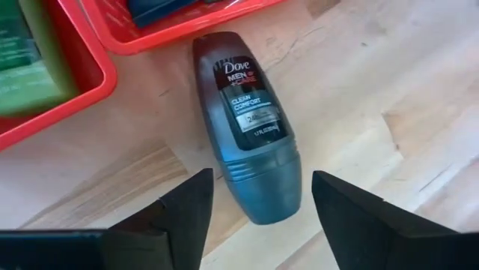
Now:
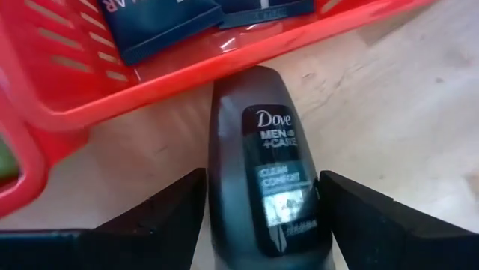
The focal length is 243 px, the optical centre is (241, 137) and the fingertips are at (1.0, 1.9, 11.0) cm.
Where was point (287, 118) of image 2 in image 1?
[246, 63]
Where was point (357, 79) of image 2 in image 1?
[306, 42]
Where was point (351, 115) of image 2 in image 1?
[302, 68]
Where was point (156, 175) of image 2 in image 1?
[161, 112]
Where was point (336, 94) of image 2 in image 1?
[291, 53]
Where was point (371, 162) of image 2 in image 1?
[317, 103]
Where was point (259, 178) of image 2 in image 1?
[232, 105]
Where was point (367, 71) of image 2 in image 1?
[313, 36]
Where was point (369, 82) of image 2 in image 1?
[315, 45]
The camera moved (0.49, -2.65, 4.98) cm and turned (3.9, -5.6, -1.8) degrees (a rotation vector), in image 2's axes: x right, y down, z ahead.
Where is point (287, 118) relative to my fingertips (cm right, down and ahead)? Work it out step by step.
Match in image 1: (246, 63)
Lens distortion: small
With the camera's turn undone = (246, 63) rotated by (-3.9, 5.6, 1.8) degrees = (272, 81)
Parallax in y = 81 − 118 = -37 px
Pixels from centre = 81 − 137 = -56 px
Depth = (focal length × move down − pixels from centre × move ahead) / parallax = (243 × (-2.65) − (-56) × 4.98) / (-37) = (-643.95 − (-278.88)) / (-37) = -365.07 / (-37) = 9.9 cm
Right of the camera = (x − centre x) × depth / focal length = (287 − 241) × 9.9 / 243 = 1.9 cm
Down from the camera = (y − centre y) × depth / focal length = (118 − 137) × 9.9 / 243 = -0.8 cm
Offset = (right, down, depth) − fingertips = (1.9, -0.8, 9.9) − (1.0, 1.9, 11.0) = (0.9, -2.7, -1.1) cm
Between the fingers? no
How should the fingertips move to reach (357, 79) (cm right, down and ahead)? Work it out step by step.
Match in image 1: (306, 42)
Lens distortion: small
With the camera's turn undone = (306, 42) rotated by (-3.9, 5.6, 1.8) degrees = (333, 60)
Parallax in x = 333 − 357 = -24 px
Pixels from centre = 333 − 241 = 92 px
Depth = (focal length × move right − pixels from centre × move ahead) / parallax = (243 × 0.49 − 92 × 4.98) / (-24) = (119.07 − 458.16) / (-24) = -339.09 / (-24) = 14.1 cm
Right of the camera = (x − centre x) × depth / focal length = (357 − 241) × 14.1 / 243 = 6.7 cm
Down from the camera = (y − centre y) × depth / focal length = (79 − 137) × 14.1 / 243 = -3.4 cm
Offset = (right, down, depth) − fingertips = (6.7, -3.4, 14.1) − (1.0, 1.9, 11.0) = (5.7, -5.3, 3.1) cm
Between the fingers? no
